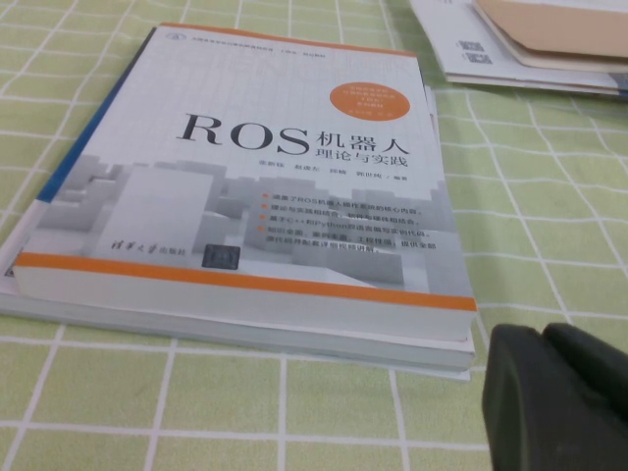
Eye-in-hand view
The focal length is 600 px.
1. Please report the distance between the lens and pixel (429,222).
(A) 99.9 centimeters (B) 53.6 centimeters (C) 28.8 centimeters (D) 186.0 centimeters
(C) 28.8 centimeters
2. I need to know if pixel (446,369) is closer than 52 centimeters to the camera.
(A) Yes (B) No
(A) Yes
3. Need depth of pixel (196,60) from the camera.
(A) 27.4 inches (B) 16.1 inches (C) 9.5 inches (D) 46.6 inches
(B) 16.1 inches
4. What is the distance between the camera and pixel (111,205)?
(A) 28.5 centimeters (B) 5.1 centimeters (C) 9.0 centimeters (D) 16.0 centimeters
(A) 28.5 centimeters
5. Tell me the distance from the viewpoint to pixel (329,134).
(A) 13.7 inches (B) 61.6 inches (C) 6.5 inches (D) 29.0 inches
(A) 13.7 inches
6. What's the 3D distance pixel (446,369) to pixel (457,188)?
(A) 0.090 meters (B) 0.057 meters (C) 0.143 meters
(C) 0.143 meters
